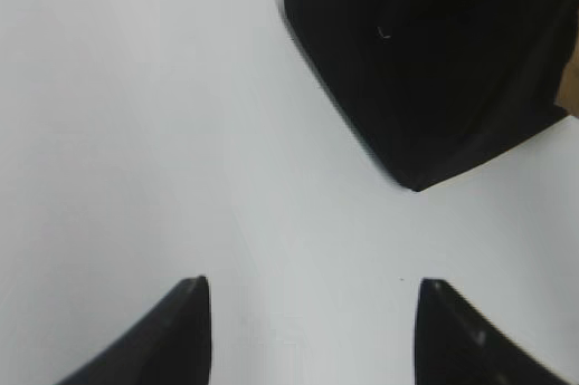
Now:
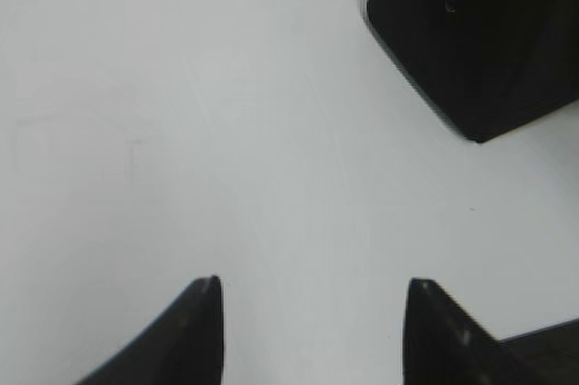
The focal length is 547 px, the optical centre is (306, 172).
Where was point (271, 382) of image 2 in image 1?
out of view
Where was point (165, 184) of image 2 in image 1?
out of view
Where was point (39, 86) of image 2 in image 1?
out of view
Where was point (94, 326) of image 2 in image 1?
out of view
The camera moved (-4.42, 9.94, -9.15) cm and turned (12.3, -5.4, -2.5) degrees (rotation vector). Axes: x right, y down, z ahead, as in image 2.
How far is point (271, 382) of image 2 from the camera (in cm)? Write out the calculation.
Same point in image 1: out of view, so can't triangulate
Depth ≈ 30.9 cm
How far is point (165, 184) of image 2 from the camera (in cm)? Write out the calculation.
Same point in image 1: out of view, so can't triangulate
Depth ≈ 35.3 cm
